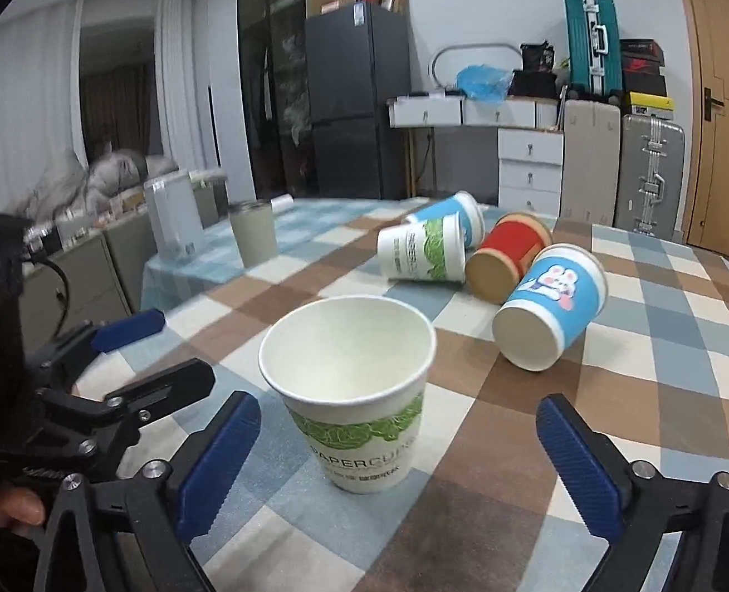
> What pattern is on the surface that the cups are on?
Checks in blue, brown and white
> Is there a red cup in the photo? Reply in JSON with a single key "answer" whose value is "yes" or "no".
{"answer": "yes"}
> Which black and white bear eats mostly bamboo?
The giant panda
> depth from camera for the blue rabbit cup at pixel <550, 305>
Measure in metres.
0.206 m
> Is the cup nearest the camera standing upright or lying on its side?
The nearest cup is standing upright.
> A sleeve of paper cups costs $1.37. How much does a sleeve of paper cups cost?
$1.37
